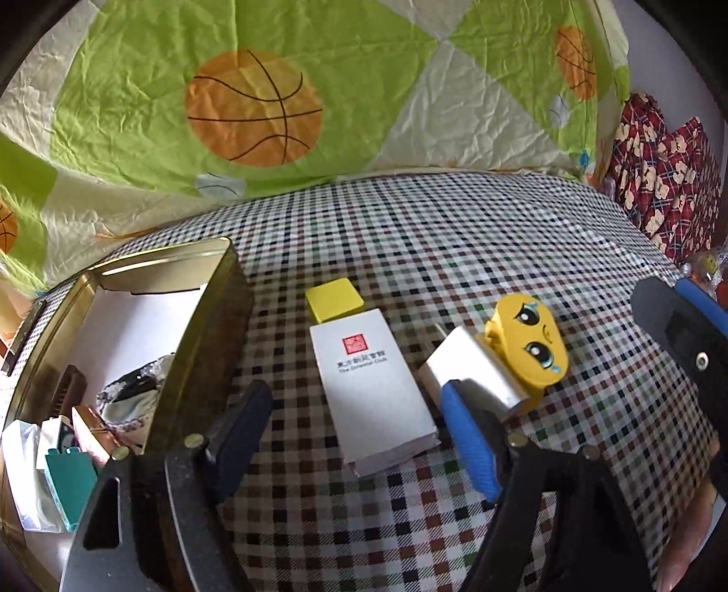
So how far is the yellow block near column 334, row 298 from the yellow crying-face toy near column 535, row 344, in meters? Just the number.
0.114

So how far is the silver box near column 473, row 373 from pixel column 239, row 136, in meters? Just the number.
0.320

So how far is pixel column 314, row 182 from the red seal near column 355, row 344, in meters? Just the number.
0.278

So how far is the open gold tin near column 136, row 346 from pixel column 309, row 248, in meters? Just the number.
0.173

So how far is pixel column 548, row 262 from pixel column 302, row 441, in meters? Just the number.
0.251

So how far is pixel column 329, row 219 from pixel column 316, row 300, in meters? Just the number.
0.146

